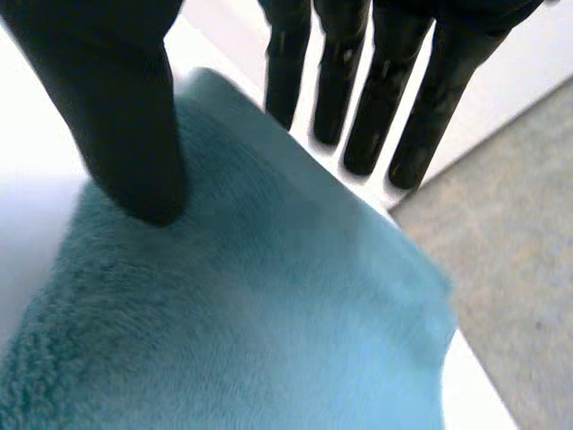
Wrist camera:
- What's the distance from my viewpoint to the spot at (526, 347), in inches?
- 19.7 inches.
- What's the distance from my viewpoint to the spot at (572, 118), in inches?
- 24.6 inches.
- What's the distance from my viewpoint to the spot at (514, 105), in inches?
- 26.6 inches.
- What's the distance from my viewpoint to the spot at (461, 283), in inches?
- 24.1 inches.
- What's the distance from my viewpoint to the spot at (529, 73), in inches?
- 25.2 inches.
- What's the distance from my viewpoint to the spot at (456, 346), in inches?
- 19.3 inches.
